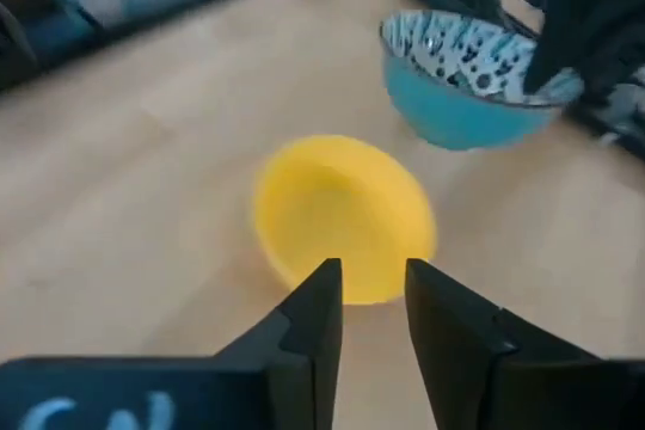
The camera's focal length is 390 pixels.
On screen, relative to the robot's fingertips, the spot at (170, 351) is lower.
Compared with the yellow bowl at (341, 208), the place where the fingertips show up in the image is lower.
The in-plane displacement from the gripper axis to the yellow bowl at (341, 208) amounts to 0.003 meters left and 0.050 meters down.
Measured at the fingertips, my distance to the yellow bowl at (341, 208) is 0.211 meters.
